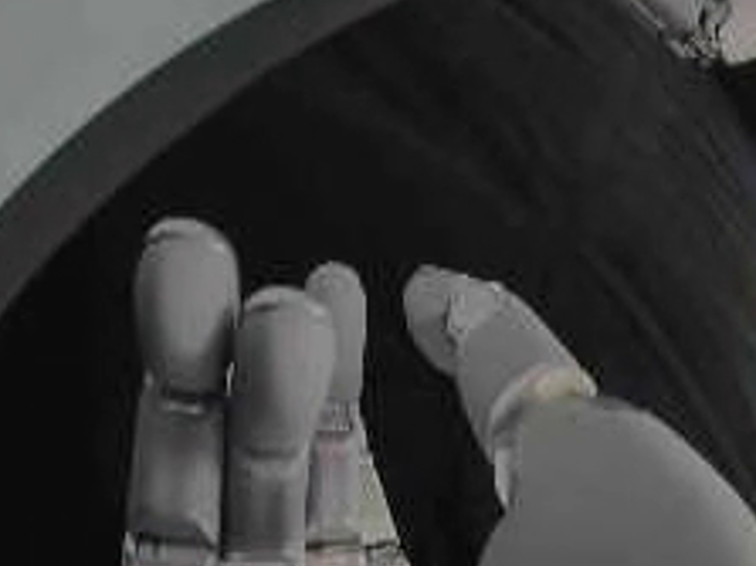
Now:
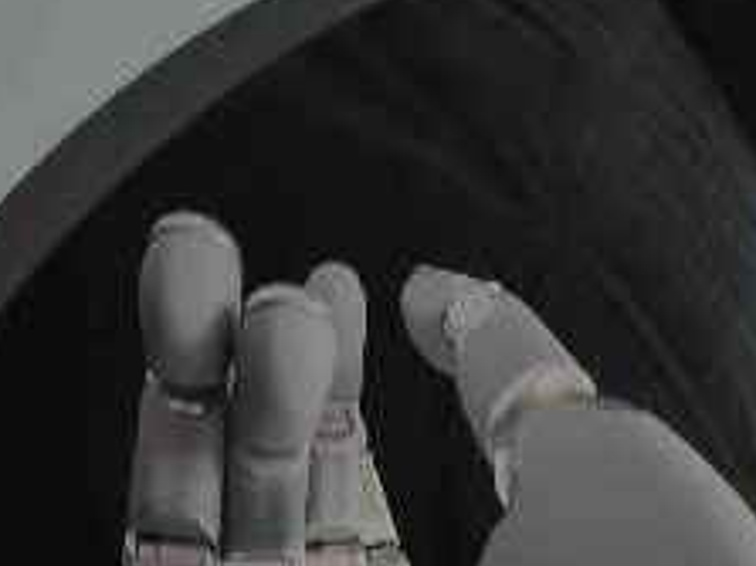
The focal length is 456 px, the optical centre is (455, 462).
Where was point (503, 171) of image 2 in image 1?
[511, 171]
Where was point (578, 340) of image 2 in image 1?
[579, 340]
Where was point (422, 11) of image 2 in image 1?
[430, 12]
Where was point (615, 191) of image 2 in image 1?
[622, 193]
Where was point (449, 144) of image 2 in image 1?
[457, 144]
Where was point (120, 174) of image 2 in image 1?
[136, 166]
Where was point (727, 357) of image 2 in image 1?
[733, 360]
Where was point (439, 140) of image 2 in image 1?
[447, 140]
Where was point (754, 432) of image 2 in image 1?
out of view
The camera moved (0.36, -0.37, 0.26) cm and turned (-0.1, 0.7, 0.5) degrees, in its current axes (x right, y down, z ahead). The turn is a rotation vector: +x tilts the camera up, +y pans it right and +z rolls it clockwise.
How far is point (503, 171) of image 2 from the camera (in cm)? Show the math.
In image 1: (511, 171)
Lens distortion: too large to triangulate
Depth by eye ≈ 90.7 cm
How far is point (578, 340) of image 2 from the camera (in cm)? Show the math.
In image 1: (579, 340)
Lens distortion: too large to triangulate
Depth by eye ≈ 92.9 cm
